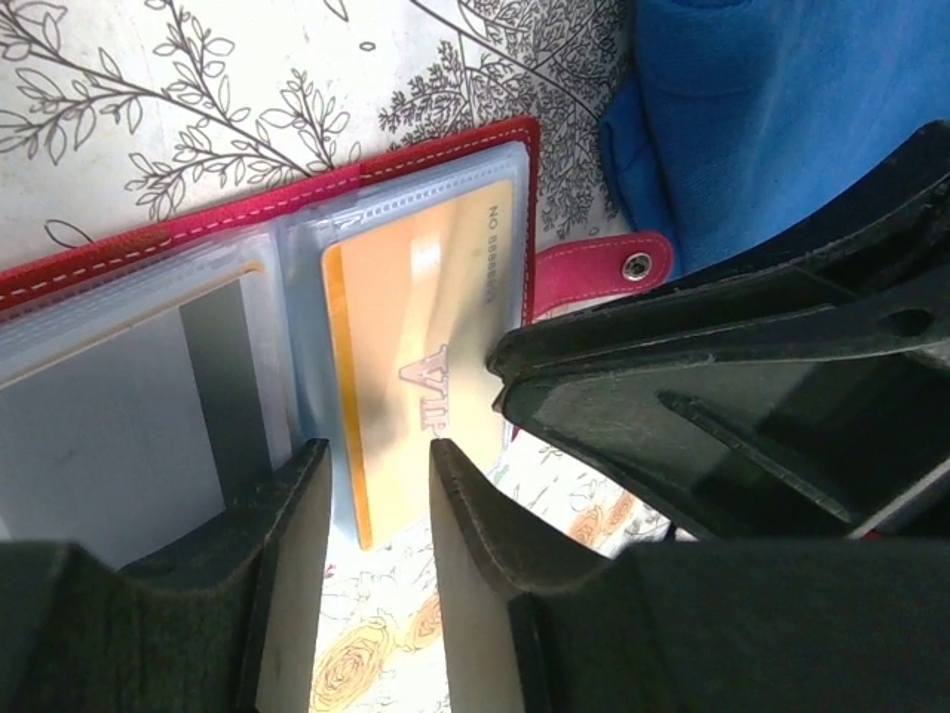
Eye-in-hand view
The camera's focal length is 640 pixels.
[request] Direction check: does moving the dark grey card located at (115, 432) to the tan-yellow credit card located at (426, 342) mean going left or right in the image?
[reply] right
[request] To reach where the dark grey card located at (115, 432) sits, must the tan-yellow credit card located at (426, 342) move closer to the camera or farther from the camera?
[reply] closer
